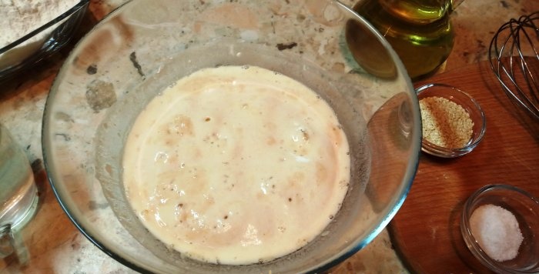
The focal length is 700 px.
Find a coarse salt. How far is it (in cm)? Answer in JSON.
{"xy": [496, 232], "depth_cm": 54.2}
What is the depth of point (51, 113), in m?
0.503
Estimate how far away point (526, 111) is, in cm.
60.5
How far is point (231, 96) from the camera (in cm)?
58.0
